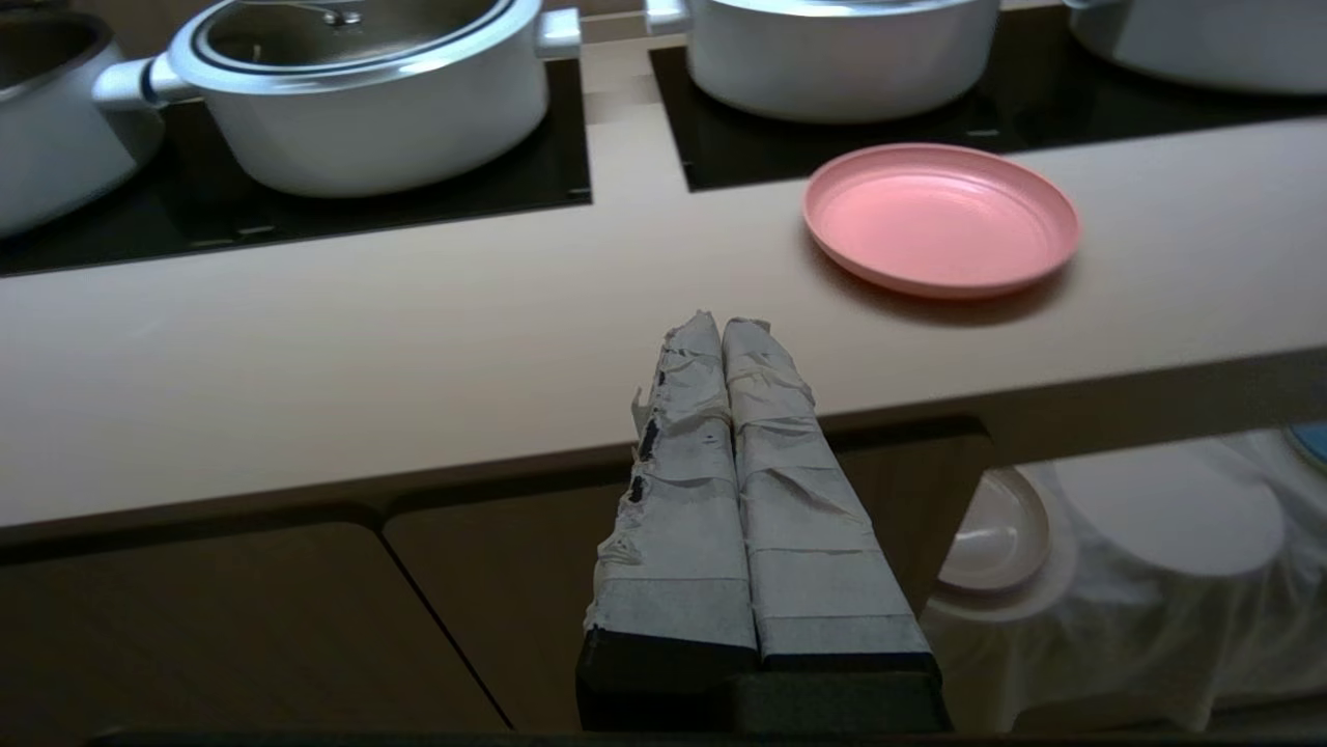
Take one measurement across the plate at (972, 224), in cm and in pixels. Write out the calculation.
Physical span ≈ 19.8 cm
Endpoints: (803, 209), (1079, 234)
Span in pixels = √((1079 − 803)² + (234 − 209)²) = 277 px
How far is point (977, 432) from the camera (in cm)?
43.0
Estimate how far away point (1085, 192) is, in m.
0.560
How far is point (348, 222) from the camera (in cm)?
58.1
